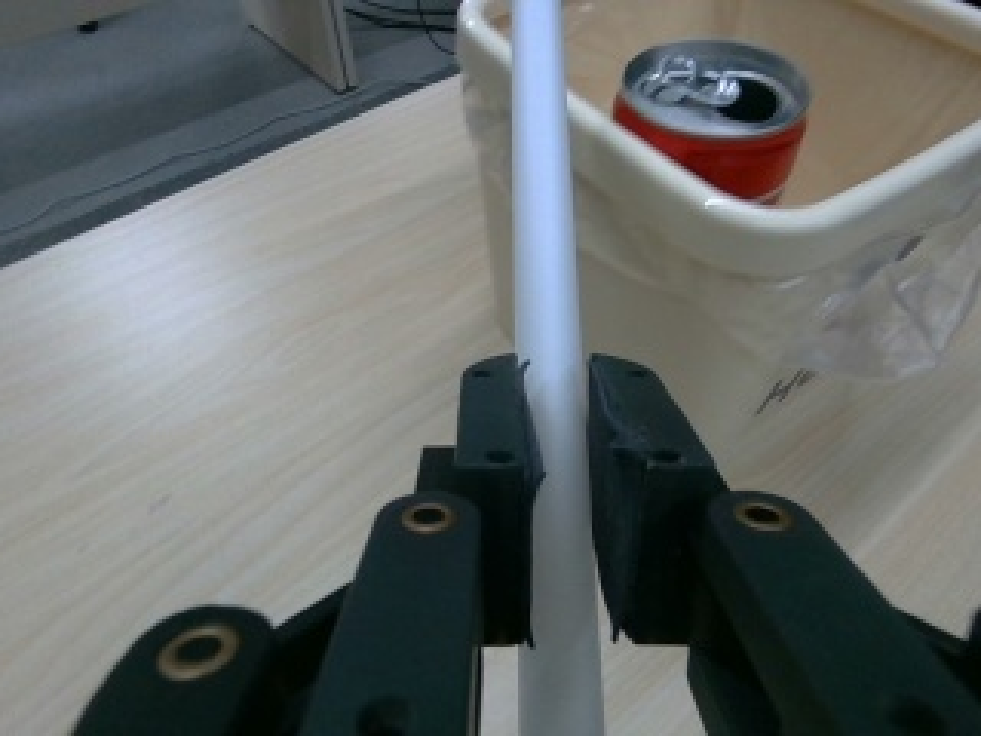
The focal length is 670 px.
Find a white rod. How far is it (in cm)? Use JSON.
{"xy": [562, 660], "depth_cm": 8.8}
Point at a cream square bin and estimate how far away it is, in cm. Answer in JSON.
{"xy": [743, 295], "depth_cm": 18.0}
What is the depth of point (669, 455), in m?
0.08
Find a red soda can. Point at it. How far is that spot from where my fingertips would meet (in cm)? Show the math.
Where the fingertips would meet: at (559, 412), depth ≈ 11.4 cm
Red soda can: at (712, 99), depth ≈ 19.1 cm
Ahead = object depth - fingertip depth = 19.1 - 11.4 = 7.7 cm
Right of the fingertips ≈ 5.1 cm
Down from the fingertips ≈ -8.5 cm
Total distance = √(ahead² + right² + down²) = √(7.7² + 5.1² + (-8.5)²) = 12.6 cm
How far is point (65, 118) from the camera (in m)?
1.64
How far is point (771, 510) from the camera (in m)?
0.07
